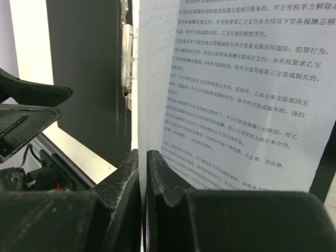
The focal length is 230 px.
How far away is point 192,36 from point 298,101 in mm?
109

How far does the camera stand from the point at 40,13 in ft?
1.470

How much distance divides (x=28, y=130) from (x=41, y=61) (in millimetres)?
317

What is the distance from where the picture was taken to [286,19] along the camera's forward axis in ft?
0.542

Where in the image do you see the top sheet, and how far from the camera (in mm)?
(243, 94), 197 mm

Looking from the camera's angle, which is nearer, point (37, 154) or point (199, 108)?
point (199, 108)

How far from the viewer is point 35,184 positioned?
0.508 metres

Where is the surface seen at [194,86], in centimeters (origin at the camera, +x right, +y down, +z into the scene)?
(2.6, -3.9, 22.9)

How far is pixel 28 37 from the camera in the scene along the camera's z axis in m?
0.521

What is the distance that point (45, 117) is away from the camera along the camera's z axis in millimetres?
250

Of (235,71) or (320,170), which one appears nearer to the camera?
(320,170)

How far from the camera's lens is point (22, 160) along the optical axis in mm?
641

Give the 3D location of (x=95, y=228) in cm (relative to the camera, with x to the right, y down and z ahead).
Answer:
(-1.4, 2.0, 4.3)

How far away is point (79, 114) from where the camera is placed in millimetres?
413

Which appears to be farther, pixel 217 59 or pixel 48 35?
pixel 48 35

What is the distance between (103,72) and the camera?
1.092 ft

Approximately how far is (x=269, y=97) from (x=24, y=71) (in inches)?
25.22

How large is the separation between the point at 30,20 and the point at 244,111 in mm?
535
